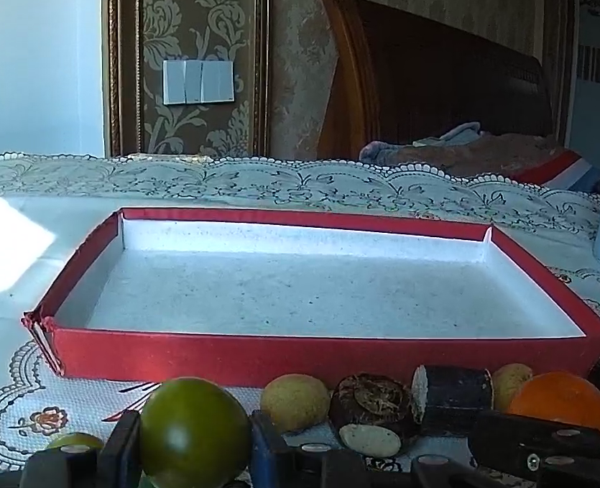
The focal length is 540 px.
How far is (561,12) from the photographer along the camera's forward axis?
2759mm

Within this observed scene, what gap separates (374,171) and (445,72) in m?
1.139

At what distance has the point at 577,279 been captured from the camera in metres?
0.446

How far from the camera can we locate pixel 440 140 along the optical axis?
1.616m

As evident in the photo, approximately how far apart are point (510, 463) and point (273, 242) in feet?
0.974

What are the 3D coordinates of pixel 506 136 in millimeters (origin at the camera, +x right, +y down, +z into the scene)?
(759, -394, 1828)

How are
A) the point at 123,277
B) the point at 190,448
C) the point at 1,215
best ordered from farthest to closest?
1. the point at 1,215
2. the point at 123,277
3. the point at 190,448

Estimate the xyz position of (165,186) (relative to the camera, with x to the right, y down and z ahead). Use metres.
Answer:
(-0.151, -0.067, 0.597)

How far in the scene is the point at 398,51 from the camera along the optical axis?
4.769 feet

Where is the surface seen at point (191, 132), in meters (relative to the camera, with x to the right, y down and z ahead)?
(-0.214, -0.228, 1.066)

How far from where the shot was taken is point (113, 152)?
0.927 metres

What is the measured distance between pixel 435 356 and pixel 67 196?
43.5cm

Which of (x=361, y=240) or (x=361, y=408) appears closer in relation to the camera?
(x=361, y=408)

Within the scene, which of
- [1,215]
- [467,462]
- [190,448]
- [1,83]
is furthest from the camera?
[1,83]

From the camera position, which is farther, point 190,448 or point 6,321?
point 6,321

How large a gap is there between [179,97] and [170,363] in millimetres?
866

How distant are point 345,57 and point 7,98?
0.825 meters

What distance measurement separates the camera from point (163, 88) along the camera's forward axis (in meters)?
0.984

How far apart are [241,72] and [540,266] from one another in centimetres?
89.1

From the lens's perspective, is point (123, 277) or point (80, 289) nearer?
point (80, 289)

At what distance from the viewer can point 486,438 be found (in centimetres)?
16.1

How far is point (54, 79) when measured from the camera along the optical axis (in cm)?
85.5

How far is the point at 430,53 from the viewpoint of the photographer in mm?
1601
